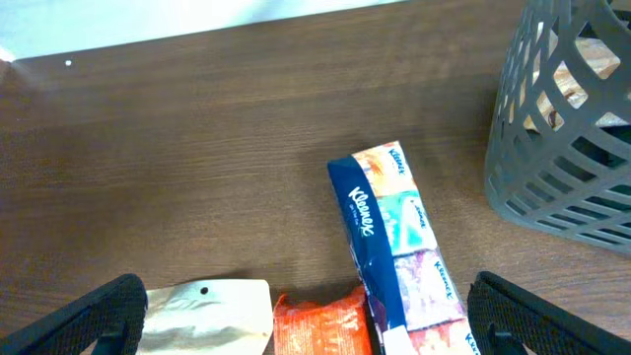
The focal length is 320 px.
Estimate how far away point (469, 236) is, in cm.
31.4
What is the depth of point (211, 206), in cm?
36.5
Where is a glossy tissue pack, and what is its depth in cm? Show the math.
Pixel: (417, 309)
Opposite edges: (358, 274), (438, 246)
Size in pixels = √((438 - 358)² + (274 - 246)²) = 85 px
Physical size ≈ 6.9 cm
Depth = focal length · physical size / size in pixels = 320 · 6.9 / 85 = 26.0 cm
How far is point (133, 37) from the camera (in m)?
0.496
